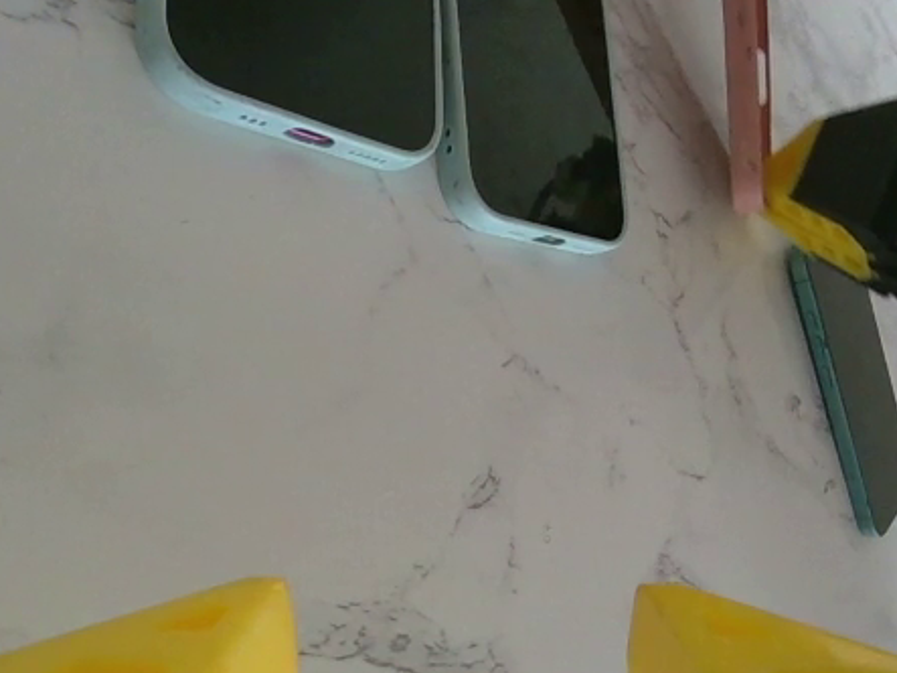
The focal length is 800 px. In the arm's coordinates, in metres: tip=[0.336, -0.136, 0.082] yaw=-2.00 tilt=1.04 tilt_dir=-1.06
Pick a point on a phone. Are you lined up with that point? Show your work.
Phone: at (286, 9)
Where the gripper would land if lowered vertically: (185, 604)
Gap right in the picture ≈ 0.002 m
Gap up in the picture ≈ 0.123 m
Picture right, in the arm's axes = (cos(yaw), sin(yaw)) = (cos(-2.00), sin(-2.00)) = (-0.416, -0.909)
Picture up, in the arm's axes = (-sin(yaw), cos(yaw)) = (0.909, -0.416)
Move = gap right × picture right + gap up × picture up = 0.002 × (-0.416, -0.909) + 0.123 × (0.909, -0.416) = (0.111, -0.053) m
Goal = tip + move = (0.336, -0.136) + (0.111, -0.053) = (0.447, -0.189) m
Distance to move = √(0.111² + (-0.053)²) = 0.123 m
Lined up (within 0.02 m)? 0.123 ≥ 0.02, so no
